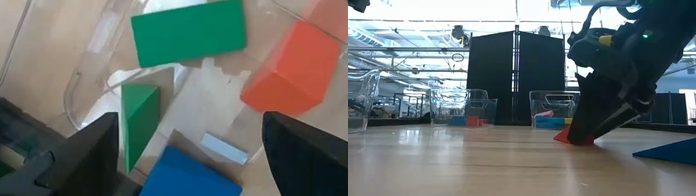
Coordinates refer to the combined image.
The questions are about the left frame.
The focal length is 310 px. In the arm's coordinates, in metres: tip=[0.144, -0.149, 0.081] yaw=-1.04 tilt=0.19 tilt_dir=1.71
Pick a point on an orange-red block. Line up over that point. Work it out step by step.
Orange-red block: pixel (290, 72)
Going straight down, the gripper lands at: (201, 64)
Offset right in the picture ≈ 0.048 m
Offset up in the picture ≈ 0.005 m, after correcting for the viewing angle (in raw pixels, the point is below the landing spot)
Picture right, in the arm's axes = (cos(yaw), sin(yaw)) = (cos(-1.04), sin(-1.04)) = (0.506, -0.862)
Picture up, in the arm's axes = (-sin(yaw), cos(yaw)) = (0.862, 0.506)
Move = offset right * picture right + offset up * picture up = 0.048 * (0.506, -0.862) + 0.005 * (0.862, 0.506) = (0.029, -0.039) m
Goal = tip + move = (0.144, -0.149) + (0.029, -0.039) = (0.173, -0.188) m
Distance to move = sqrt(0.029^2 + (-0.039)^2) = 0.049 m
Already lined up (within 0.02 m)? 0.049 >= 0.02, so no
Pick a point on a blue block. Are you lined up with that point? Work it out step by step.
Blue block: pixel (187, 183)
Going straight down, the gripper lands at: (201, 64)
Offset right in the picture ≈ -0.007 m
Offset up in the picture ≈ -0.084 m
Picture right, in the arm's axes = (cos(yaw), sin(yaw)) = (cos(-1.04), sin(-1.04)) = (0.506, -0.862)
Picture up, in the arm's axes = (-sin(yaw), cos(yaw)) = (0.862, 0.506)
Move = offset right * picture right + offset up * picture up = -0.007 * (0.506, -0.862) + (-0.084) * (0.862, 0.506) = (-0.076, -0.036) m
Goal = tip + move = (0.144, -0.149) + (-0.076, -0.036) = (0.068, -0.185) m
Distance to move = sqrt((-0.076)^2 + (-0.036)^2) = 0.084 m
Lined up (within 0.02 m)? 0.084 >= 0.02, so no
